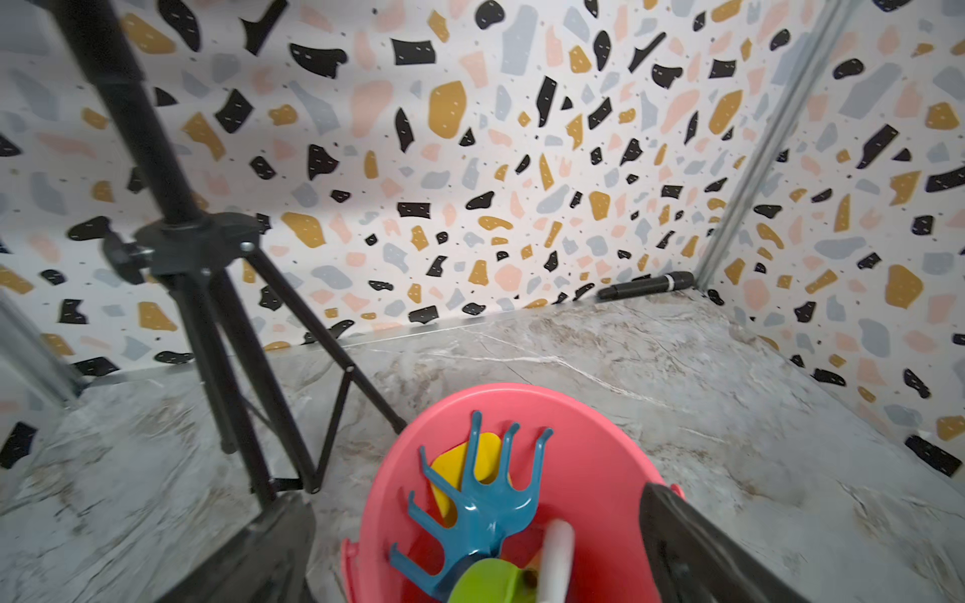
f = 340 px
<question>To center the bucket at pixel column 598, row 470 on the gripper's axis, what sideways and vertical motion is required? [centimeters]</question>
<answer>You'd move 10cm right and 15cm down.</answer>
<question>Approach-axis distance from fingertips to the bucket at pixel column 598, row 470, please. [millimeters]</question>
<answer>Roughly 135mm ahead of the tips.</answer>
